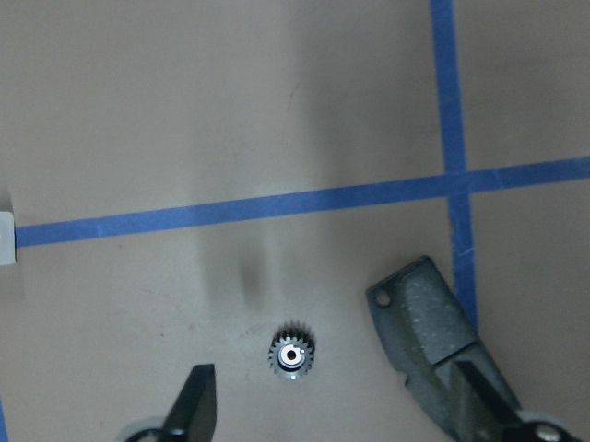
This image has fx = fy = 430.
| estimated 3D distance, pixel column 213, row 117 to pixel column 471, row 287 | 14.6 cm. |
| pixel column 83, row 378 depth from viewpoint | 21.6 cm. |
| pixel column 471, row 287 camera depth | 20.2 cm. |
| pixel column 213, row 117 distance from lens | 20.1 cm. |
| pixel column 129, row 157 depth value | 20.5 cm. |
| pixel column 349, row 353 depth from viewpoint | 20.8 cm. |
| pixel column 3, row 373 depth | 21.8 cm. |
